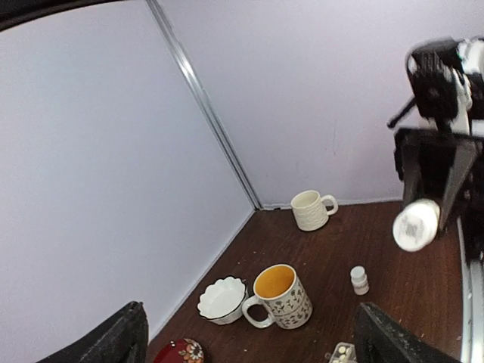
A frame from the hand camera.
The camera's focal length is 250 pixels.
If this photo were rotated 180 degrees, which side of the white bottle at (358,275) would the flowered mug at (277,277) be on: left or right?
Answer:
right
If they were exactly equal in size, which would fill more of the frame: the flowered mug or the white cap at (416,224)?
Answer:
the white cap
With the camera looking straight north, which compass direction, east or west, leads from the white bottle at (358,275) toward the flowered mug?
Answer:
west
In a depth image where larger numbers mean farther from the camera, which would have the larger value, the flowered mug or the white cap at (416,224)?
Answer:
the flowered mug
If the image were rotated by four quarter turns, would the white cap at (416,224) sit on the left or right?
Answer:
right
